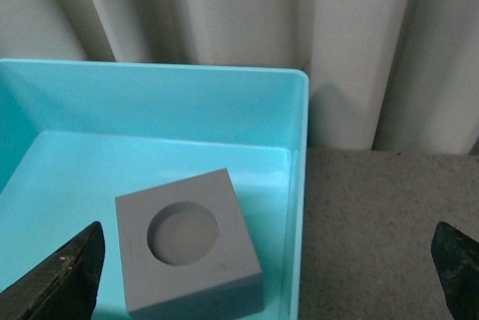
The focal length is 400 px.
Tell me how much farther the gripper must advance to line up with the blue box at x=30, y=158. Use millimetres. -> 304
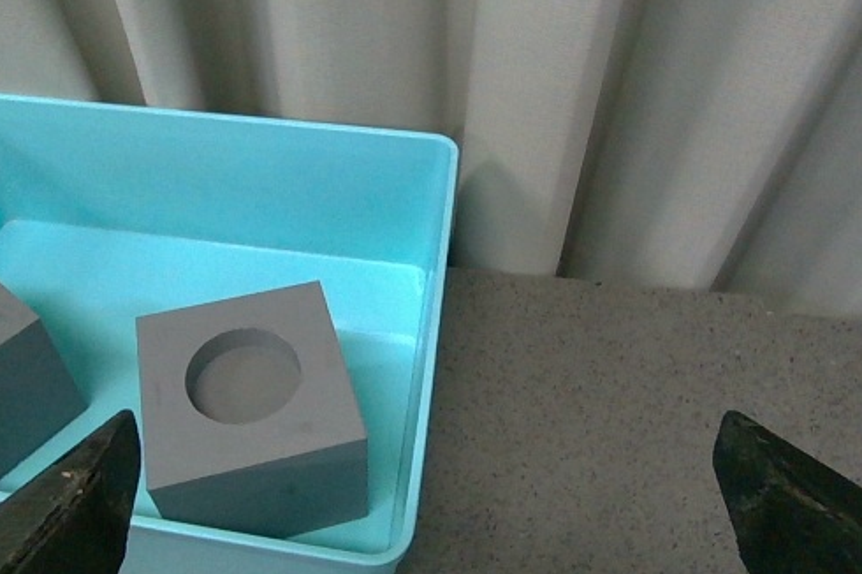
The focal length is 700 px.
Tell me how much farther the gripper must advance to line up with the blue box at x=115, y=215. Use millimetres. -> 354
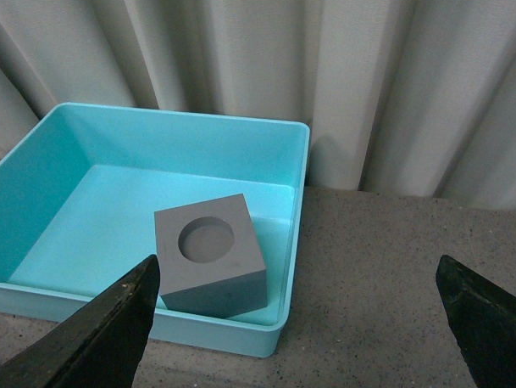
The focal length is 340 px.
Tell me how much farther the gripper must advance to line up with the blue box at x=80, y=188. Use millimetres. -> 323
